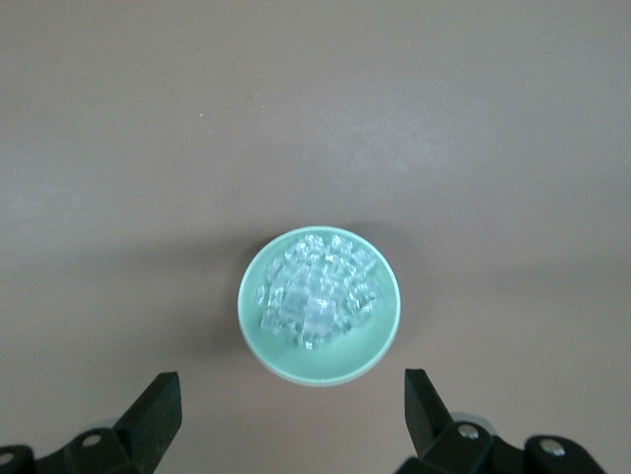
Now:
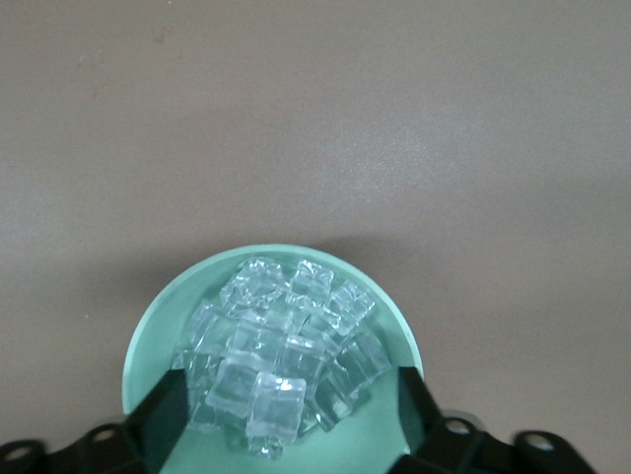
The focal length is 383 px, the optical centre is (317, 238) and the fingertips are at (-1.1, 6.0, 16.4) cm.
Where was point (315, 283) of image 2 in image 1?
[342, 248]
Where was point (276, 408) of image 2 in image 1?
[317, 318]
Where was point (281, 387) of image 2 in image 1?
[321, 306]
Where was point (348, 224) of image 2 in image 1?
[361, 214]
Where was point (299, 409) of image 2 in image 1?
[330, 318]
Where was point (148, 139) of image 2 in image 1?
[240, 160]
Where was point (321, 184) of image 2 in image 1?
[346, 189]
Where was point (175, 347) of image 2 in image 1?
[259, 282]
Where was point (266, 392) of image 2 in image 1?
[312, 308]
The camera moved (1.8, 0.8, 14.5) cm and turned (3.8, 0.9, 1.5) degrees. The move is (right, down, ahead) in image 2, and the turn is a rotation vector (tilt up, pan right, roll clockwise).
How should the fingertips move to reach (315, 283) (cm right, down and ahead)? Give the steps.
In image 1: (342, 248)
Lens distortion: small
Without the rotation = (342, 248) rotated by (-3.8, -0.9, -1.5) degrees = (337, 273)
Shift in x = 337 - 315 = 22 px
Pixels from centre = 337 - 317 = 20 px
Depth = (focal length · move right - pixels from centre · move ahead) / shift = (383 · 1.8 - 20 · 14.5) / 22 = (689.4 - 290) / 22 = 399.4 / 22 = 18.2 cm
Right of the camera = (x - centre x) · depth / focal length = (315 - 317) · 18.2 / 383 = -0.1 cm
Down from the camera = (y - centre y) · depth / focal length = (283 - 238) · 18.2 / 383 = 2.1 cm
Offset = (right, down, depth) - fingertips = (-0.1, 2.1, 18.2) - (-1.1, 6.0, 16.4) = (1.0, -3.9, 1.8) cm
Is that point where the fingertips would close? no
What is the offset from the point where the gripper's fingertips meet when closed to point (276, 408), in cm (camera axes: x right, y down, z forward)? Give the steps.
In image 1: (317, 318)
Lens distortion: small
Without the rotation = (317, 318) rotated by (-3.8, -0.9, -1.5) degrees = (313, 345)
Shift in y = 345 - 408 = -63 px
Pixels from centre = 345 - 238 = 107 px
Depth = (focal length · move down - pixels from centre · move ahead) / shift = (383 · 0.8 - 107 · 14.5) / (-63) = (306.4 - 1551.5) / (-63) = -1245.1 / (-63) = 19.8 cm
Right of the camera = (x - centre x) · depth / focal length = (276 - 317) · 19.8 / 383 = -2.1 cm
Down from the camera = (y - centre y) · depth / focal length = (408 - 238) · 19.8 / 383 = 8.8 cm
Offset = (right, down, depth) - fingertips = (-2.1, 8.8, 19.8) - (-1.1, 6.0, 16.4) = (-1.0, 2.8, 3.4) cm
Is that point where the fingertips would close? no
